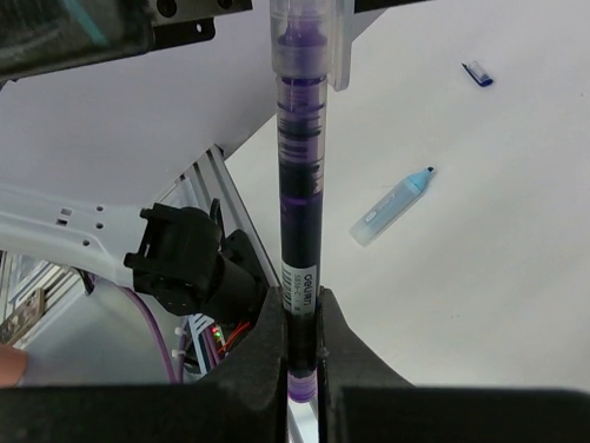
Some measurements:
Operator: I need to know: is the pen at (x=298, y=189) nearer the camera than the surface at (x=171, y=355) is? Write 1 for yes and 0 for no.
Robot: 1
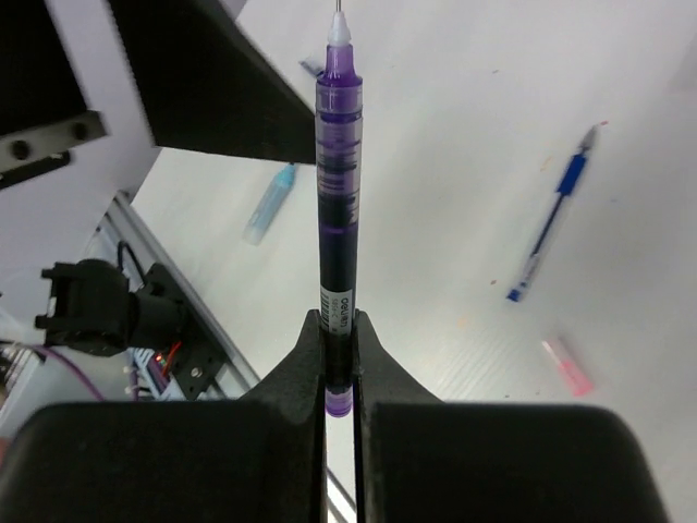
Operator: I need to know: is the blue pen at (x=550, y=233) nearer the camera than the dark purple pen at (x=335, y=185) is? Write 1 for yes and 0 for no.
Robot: 0
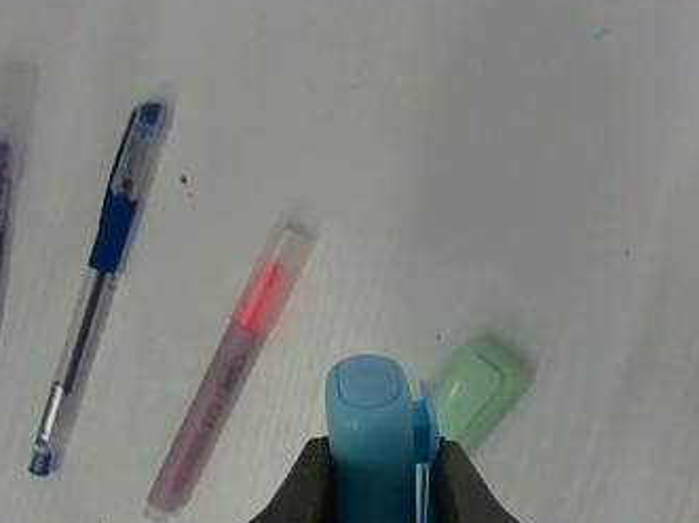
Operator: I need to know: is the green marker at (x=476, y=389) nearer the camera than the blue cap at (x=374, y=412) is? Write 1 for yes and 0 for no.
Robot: 0
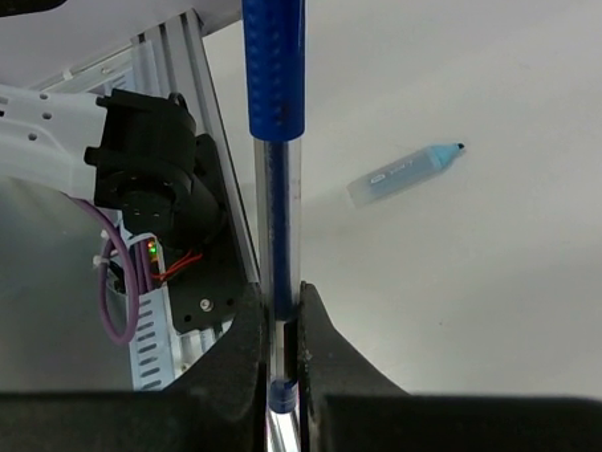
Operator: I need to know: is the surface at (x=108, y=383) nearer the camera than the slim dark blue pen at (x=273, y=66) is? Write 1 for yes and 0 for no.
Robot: 0
